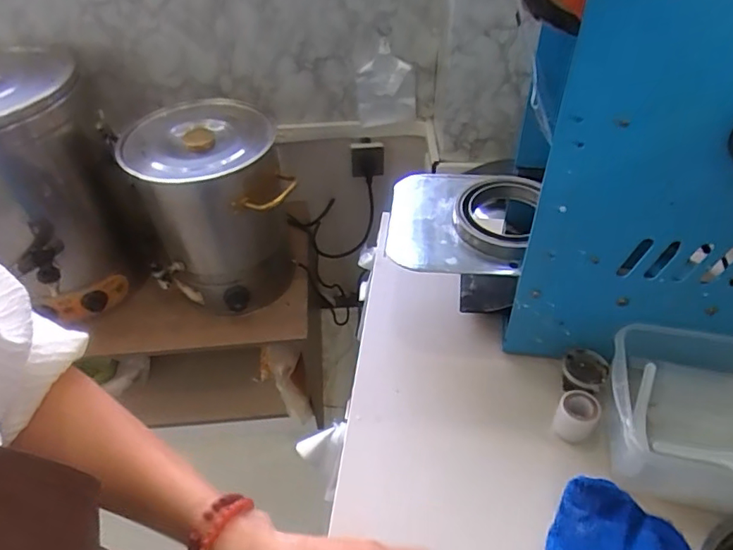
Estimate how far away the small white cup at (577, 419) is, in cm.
53.2
